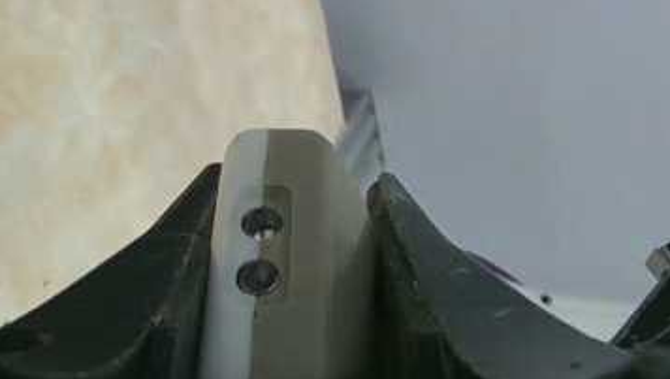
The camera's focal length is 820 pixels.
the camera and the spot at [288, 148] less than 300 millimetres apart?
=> yes
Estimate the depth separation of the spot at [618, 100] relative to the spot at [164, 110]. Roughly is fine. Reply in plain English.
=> About 270 millimetres further away.
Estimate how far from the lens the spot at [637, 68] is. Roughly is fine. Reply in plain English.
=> Maybe 731 millimetres.
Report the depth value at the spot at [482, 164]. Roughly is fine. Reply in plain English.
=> Around 831 millimetres.
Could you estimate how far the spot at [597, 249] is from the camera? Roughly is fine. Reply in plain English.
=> Approximately 838 millimetres.
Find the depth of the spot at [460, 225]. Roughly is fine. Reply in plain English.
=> Estimated at 876 millimetres.
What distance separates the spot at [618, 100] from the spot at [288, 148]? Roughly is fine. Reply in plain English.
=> ~698 millimetres
